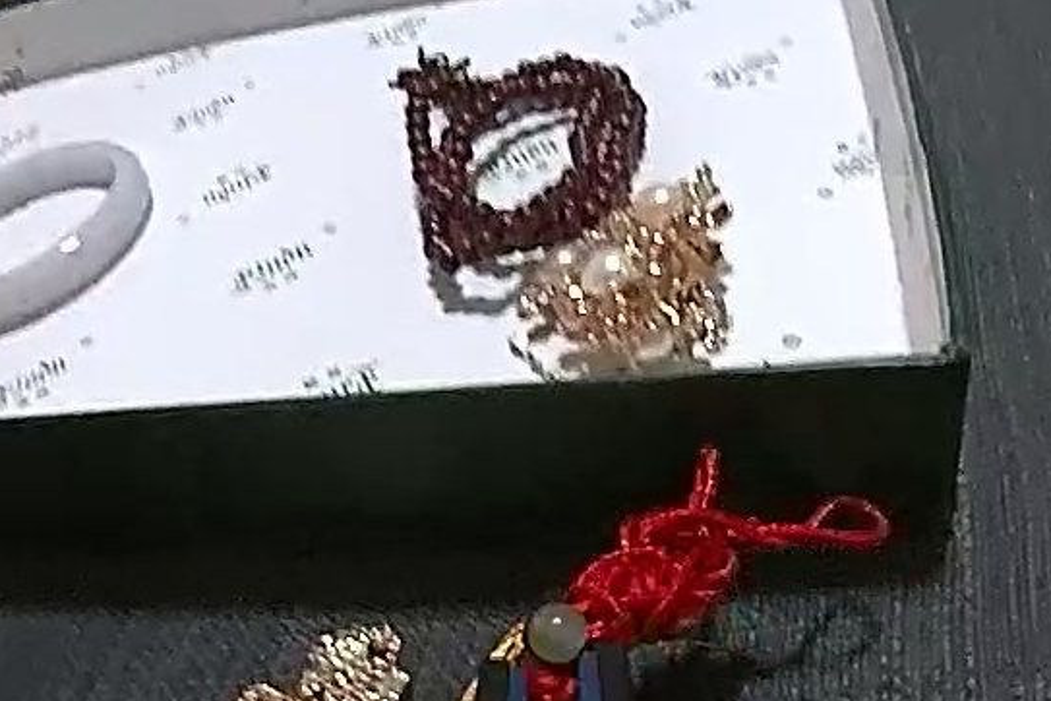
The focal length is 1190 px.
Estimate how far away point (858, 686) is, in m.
0.153
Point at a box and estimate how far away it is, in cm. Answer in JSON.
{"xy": [231, 326], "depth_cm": 23.8}
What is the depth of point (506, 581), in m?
0.178
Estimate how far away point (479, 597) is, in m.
0.177
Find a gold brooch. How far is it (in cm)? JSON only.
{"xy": [639, 291], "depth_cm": 19.6}
